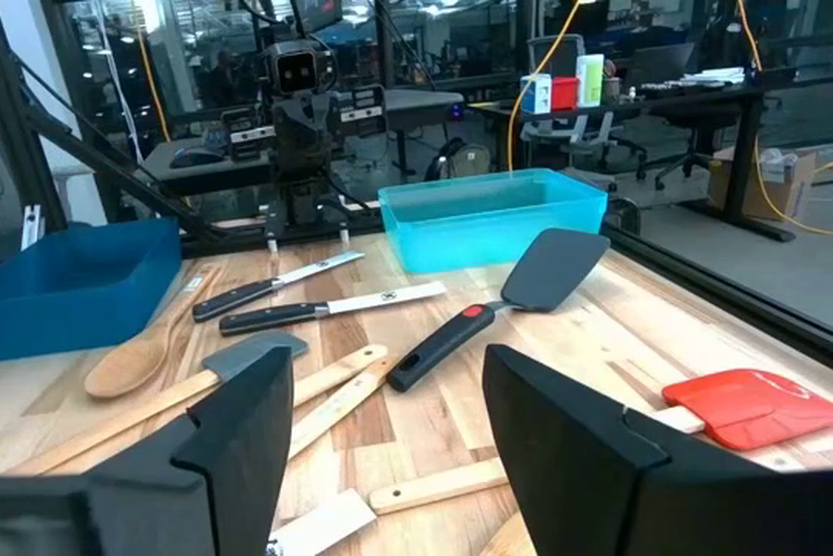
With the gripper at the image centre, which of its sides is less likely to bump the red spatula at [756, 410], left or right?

left

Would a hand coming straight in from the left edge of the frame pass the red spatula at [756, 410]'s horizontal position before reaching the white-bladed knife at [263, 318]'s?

no

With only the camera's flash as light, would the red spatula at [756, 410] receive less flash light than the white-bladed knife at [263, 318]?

no

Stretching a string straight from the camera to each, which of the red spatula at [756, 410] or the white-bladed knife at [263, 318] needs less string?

the red spatula

